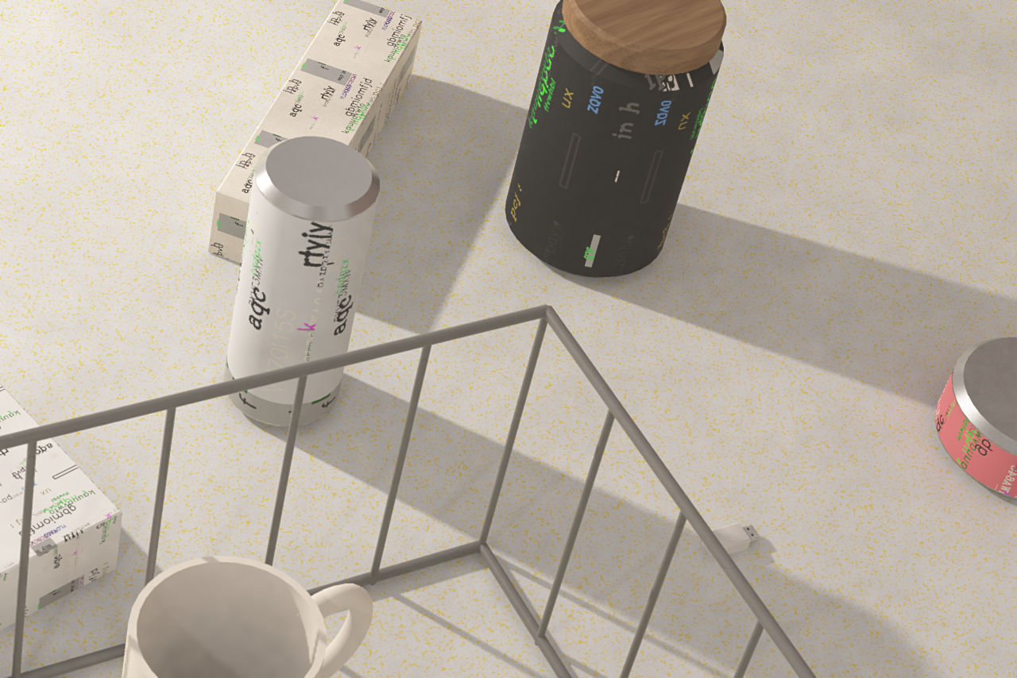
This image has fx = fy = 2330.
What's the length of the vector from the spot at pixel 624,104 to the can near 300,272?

They're about 191 millimetres apart.

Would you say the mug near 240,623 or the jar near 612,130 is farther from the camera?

The jar is the farther one.

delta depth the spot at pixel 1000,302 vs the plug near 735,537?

About 164 millimetres.

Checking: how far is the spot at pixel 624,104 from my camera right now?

Approximately 1082 millimetres.

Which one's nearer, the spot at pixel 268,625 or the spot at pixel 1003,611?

The spot at pixel 268,625 is nearer the lens.

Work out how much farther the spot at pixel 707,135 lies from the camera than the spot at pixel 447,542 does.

242 millimetres behind.

